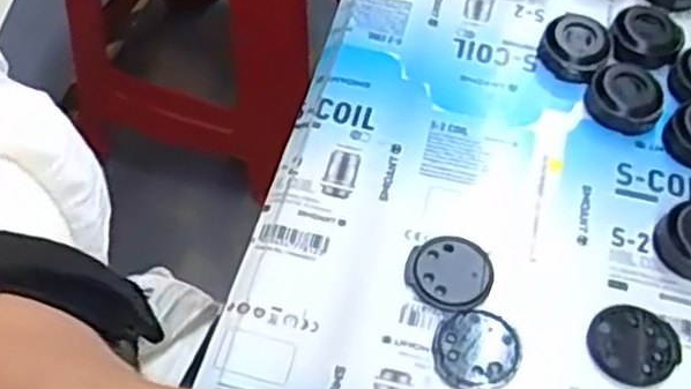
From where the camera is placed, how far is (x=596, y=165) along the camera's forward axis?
0.331 m

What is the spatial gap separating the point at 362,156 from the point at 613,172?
0.100m

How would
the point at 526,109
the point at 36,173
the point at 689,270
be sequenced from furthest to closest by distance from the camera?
the point at 526,109 > the point at 689,270 > the point at 36,173

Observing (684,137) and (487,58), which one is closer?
(684,137)

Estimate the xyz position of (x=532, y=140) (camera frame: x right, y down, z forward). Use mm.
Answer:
(76, -22, 336)

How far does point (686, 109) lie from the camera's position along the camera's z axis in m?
0.332

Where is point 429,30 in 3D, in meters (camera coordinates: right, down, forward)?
(0.037, -0.074, 0.368)

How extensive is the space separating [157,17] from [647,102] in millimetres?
1163

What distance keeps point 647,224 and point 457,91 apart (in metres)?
0.094

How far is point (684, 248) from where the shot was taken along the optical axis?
1.011ft

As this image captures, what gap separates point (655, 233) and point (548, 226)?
0.040 meters

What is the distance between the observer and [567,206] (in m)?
0.321

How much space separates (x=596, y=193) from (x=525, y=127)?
0.131ft

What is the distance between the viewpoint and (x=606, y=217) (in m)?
0.317

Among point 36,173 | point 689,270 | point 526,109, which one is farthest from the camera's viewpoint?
point 526,109

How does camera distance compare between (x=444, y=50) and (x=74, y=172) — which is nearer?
(x=74, y=172)

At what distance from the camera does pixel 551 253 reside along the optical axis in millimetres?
310

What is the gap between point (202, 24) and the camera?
1.400 m

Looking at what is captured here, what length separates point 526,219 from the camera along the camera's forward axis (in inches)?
12.46

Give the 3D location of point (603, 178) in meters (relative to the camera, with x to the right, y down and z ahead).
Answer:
(0.102, -0.007, 0.327)

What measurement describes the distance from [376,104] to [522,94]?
6.3cm

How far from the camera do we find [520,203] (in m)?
0.318

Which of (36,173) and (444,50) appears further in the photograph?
(444,50)
